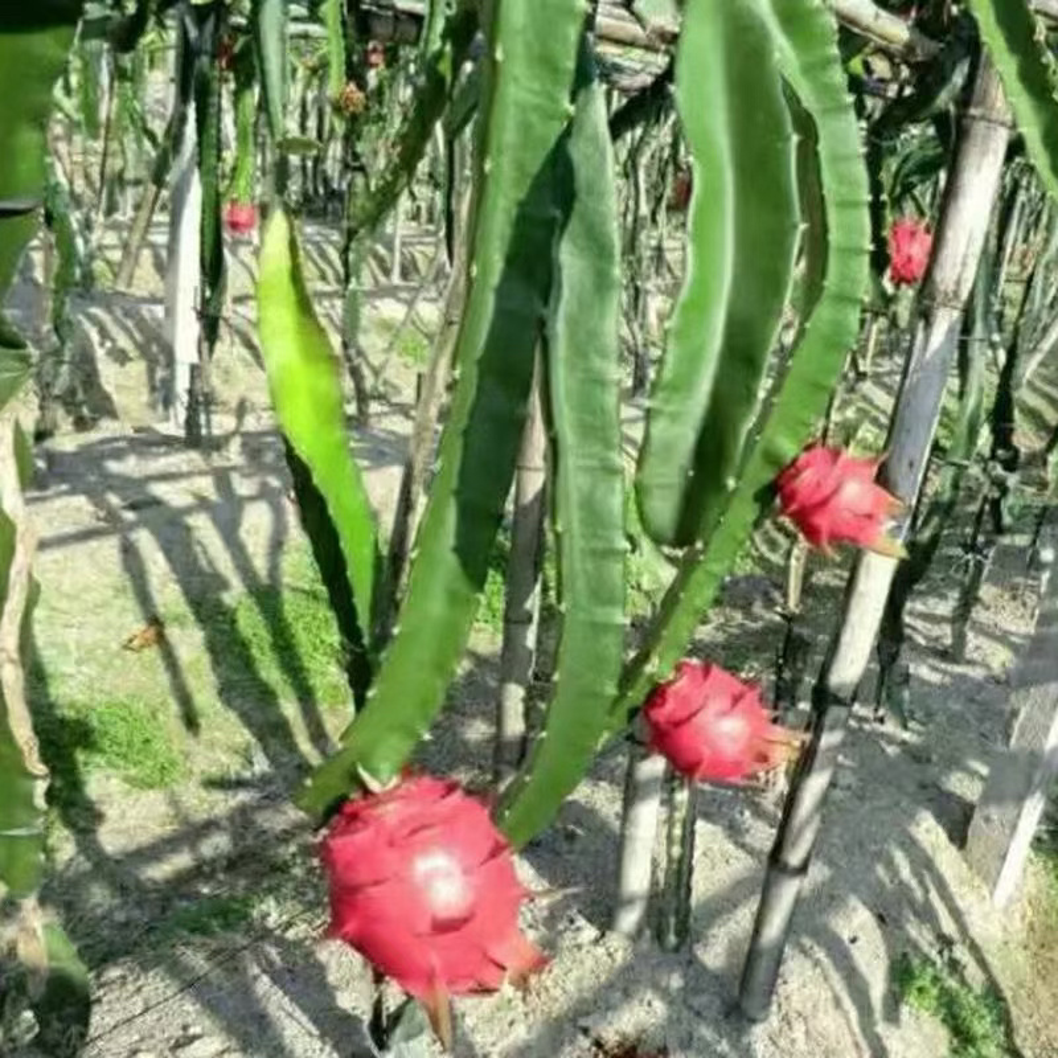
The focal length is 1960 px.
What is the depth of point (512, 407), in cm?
106.1
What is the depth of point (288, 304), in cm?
115.0
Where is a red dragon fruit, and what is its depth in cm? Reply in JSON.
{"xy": [427, 890], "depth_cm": 100.5}
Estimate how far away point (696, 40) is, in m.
1.088
